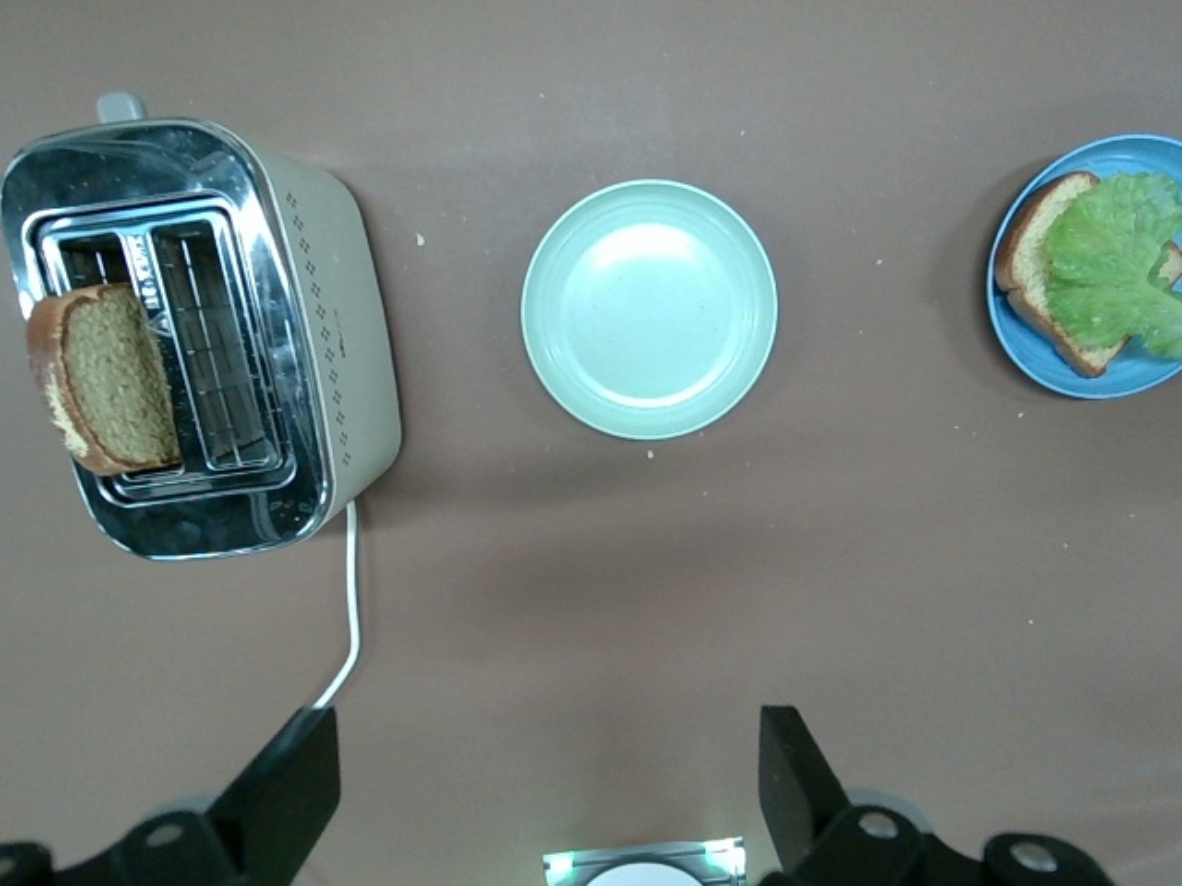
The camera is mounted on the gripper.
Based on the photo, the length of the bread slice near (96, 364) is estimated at 10.1 cm.
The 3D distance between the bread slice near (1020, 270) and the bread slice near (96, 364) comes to 61.4 cm.
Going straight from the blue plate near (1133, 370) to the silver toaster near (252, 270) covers 65.0 cm.
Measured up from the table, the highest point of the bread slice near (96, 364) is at 22.6 cm.
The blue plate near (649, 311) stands 2.1 cm high.
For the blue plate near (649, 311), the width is 19.8 cm.
